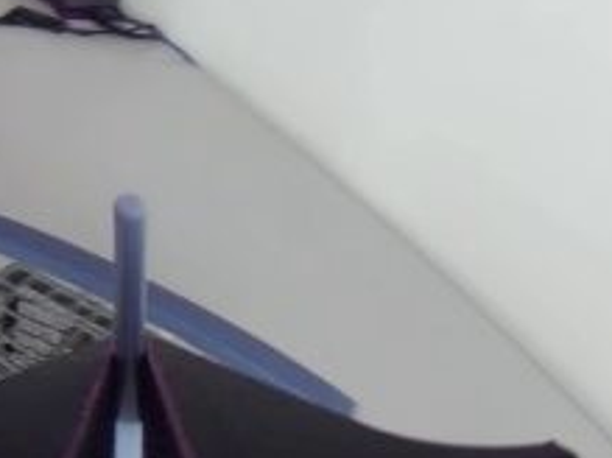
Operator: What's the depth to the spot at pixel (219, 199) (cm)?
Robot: About 73.6 cm
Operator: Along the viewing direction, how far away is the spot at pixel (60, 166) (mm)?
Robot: About 674 mm
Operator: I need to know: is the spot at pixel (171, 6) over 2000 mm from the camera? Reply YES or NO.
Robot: NO
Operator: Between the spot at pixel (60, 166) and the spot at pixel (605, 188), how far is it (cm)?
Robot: About 60.9 cm
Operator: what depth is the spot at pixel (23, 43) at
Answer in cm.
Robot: About 88.8 cm
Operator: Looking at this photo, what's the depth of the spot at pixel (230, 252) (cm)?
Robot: About 67.0 cm
